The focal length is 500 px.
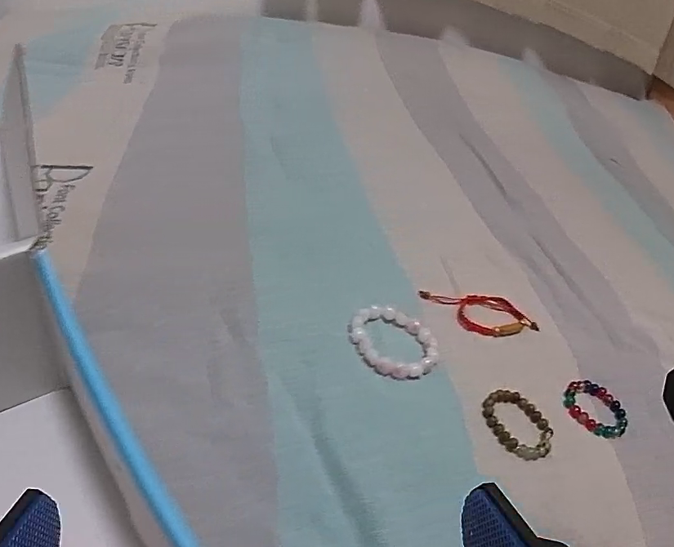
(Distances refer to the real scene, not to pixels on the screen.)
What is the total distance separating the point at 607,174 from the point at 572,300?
534 mm

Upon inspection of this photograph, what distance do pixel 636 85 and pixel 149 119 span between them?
149.2 cm

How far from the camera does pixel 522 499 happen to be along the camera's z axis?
311mm

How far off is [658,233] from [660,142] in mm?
581

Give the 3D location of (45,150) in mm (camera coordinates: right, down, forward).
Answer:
(-360, -172, 551)

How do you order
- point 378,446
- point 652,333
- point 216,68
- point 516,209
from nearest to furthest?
point 378,446, point 652,333, point 516,209, point 216,68

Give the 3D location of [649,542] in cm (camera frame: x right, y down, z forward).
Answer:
(26.1, 19.5, 30.2)

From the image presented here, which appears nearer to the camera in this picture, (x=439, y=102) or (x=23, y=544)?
(x=23, y=544)

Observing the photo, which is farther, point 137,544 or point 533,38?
point 533,38

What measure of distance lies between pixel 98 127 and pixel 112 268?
0.325 meters

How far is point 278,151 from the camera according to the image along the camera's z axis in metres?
0.630

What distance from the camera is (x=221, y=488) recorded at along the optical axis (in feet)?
0.892

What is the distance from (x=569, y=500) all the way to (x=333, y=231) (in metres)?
0.332

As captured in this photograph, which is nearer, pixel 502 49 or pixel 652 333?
pixel 652 333

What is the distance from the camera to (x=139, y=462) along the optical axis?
159 millimetres

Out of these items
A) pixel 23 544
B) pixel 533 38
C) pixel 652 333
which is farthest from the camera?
pixel 533 38

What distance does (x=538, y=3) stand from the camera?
1075 mm

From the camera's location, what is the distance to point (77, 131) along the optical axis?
0.602 m

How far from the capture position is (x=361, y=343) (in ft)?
1.257

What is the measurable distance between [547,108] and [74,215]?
101.8 cm

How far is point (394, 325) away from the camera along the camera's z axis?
1.353ft

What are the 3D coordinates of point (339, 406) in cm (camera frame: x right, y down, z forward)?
(0.3, 9.1, 33.9)

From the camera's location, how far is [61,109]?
651mm
